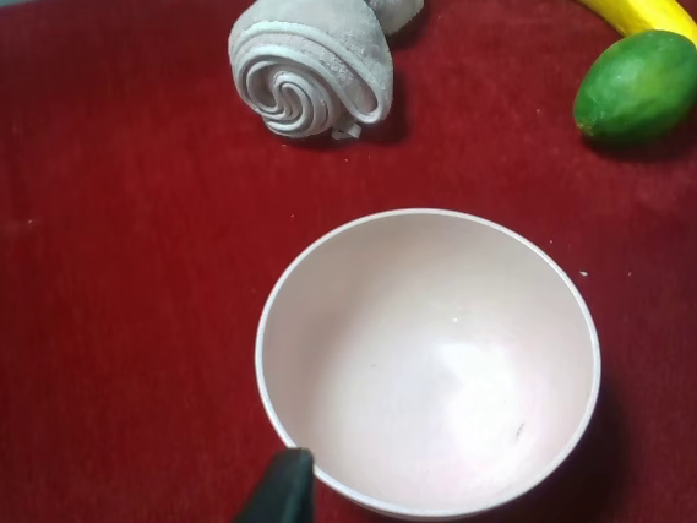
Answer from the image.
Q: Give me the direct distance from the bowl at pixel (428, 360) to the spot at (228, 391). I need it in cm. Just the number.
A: 10.1
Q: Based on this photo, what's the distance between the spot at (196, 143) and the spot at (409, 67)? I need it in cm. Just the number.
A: 15.1
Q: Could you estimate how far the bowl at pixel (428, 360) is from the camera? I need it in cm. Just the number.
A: 37.1
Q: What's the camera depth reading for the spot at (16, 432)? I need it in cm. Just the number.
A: 36.7
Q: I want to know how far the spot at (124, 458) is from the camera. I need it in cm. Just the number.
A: 35.8
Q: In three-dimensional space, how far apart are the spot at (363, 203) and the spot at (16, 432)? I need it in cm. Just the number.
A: 21.9
